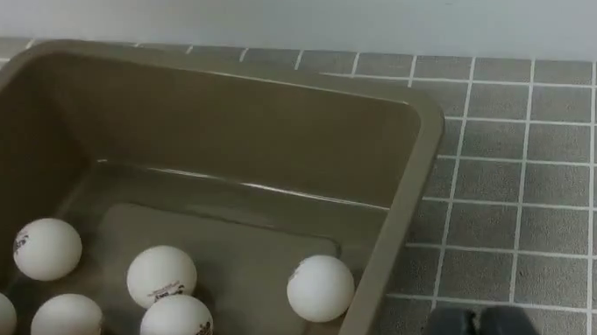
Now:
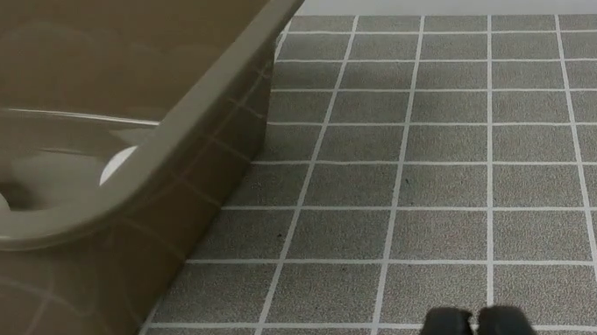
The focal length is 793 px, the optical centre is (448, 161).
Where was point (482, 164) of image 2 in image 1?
[584, 258]
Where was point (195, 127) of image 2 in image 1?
[375, 317]
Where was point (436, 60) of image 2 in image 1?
[544, 122]
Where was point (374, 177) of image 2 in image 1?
[494, 268]
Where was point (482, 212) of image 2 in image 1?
[583, 313]
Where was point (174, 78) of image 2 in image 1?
[329, 166]
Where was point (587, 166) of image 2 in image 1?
out of view
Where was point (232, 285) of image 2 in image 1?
out of view
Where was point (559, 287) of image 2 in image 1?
out of view
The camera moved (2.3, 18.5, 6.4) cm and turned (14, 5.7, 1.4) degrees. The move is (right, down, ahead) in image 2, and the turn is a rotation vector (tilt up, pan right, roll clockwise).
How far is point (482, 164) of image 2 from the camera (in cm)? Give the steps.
Same point in image 1: (584, 258)
Lens distortion: small
Corrected for the turn = (584, 258) rotated by (-14, -5.7, -1.4) degrees = (514, 460)
Shift in y = 460 - 164 = 296 px
Pixels from centre = 460 - 161 = 299 px
Depth = (focal length × move down - pixels from centre × move ahead) / shift = (793 × 18.5 - 299 × 6.4) / 296 = (14670.5 - 1913.6) / 296 = 12756.9 / 296 = 43.1 cm
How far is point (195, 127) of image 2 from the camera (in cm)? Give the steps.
Same point in image 1: (375, 317)
Lens distortion: small
Corrected for the turn = (375, 317) rotated by (-14, -5.7, -1.4) degrees = (291, 540)
Shift in y = 540 - 127 = 413 px
Pixels from centre = 540 - 161 = 379 px
Depth = (focal length × move down - pixels from centre × move ahead) / shift = (793 × 18.5 - 379 × 6.4) / 413 = (14670.5 - 2425.6) / 413 = 12244.9 / 413 = 29.6 cm
